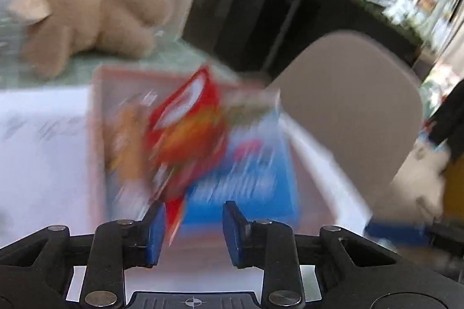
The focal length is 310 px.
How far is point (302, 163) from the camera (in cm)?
28.9
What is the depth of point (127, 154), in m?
0.272
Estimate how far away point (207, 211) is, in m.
0.232
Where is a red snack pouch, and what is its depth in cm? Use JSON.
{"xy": [185, 135], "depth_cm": 25.6}
